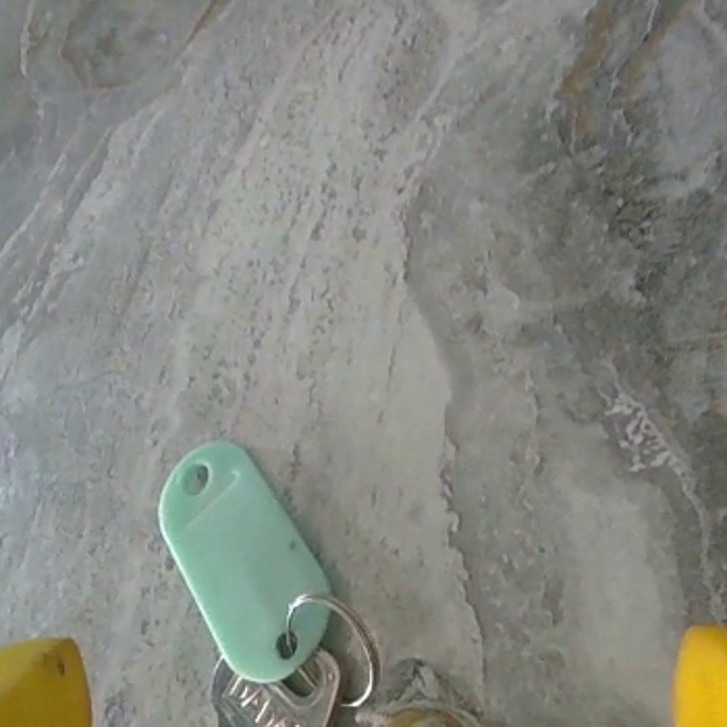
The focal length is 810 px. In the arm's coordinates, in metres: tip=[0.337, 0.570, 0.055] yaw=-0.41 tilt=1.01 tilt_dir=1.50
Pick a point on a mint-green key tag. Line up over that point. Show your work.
Mint-green key tag: pixel (248, 563)
Spot straight below the gripper: (470, 693)
Offset right in the picture: about -0.038 m
Offset up in the picture: about 0.023 m
Picture right, in the arm's axes = (cos(yaw), sin(yaw)) = (cos(-0.41), sin(-0.41)) = (0.917, -0.399)
Picture up, in the arm's axes = (-sin(yaw), cos(yaw)) = (0.399, 0.917)
Move = offset right * picture right + offset up * picture up = -0.038 * (0.917, -0.399) + 0.023 * (0.399, 0.917) = (-0.026, 0.036) m
Goal = tip + move = (0.337, 0.570) + (-0.026, 0.036) = (0.311, 0.606) m
Distance to move = sqrt((-0.026)^2 + 0.036^2) = 0.044 m
Lined up to begin with (within 0.02 m)? 0.044 >= 0.02, so no
